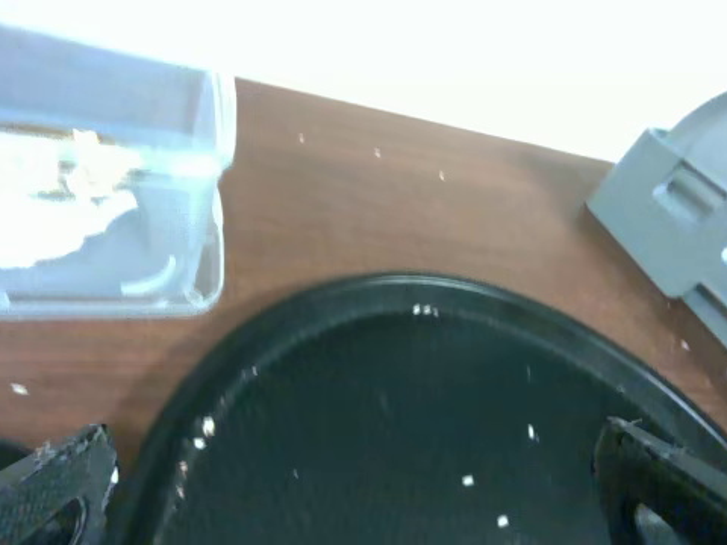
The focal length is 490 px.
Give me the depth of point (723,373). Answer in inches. 16
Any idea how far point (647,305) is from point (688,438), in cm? 16
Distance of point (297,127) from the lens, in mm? 496
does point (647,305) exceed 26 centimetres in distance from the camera yes
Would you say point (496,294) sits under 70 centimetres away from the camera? yes
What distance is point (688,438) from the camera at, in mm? 321
